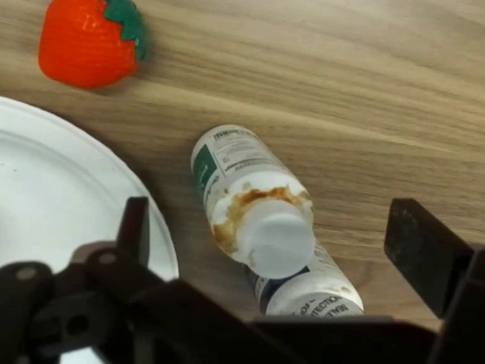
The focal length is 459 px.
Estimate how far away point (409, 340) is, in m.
0.090
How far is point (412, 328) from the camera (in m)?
0.094
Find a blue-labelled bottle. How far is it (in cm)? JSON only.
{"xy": [313, 286], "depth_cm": 20.7}
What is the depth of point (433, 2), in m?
0.237
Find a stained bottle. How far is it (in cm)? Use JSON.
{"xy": [254, 196], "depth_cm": 17.6}
